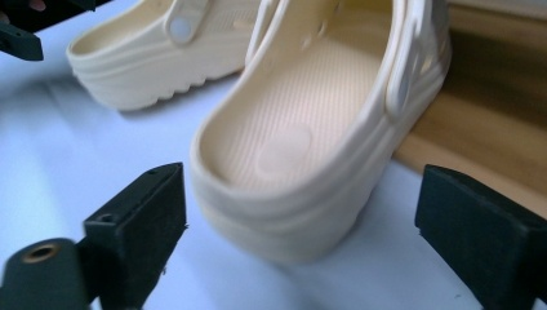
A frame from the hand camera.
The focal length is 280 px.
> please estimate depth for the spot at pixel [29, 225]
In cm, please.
20.3
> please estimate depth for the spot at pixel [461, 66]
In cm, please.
22.6
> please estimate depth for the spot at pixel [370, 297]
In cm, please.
13.8
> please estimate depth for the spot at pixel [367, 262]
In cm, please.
14.9
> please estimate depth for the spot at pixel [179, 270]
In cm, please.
16.3
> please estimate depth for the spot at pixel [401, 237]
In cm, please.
15.4
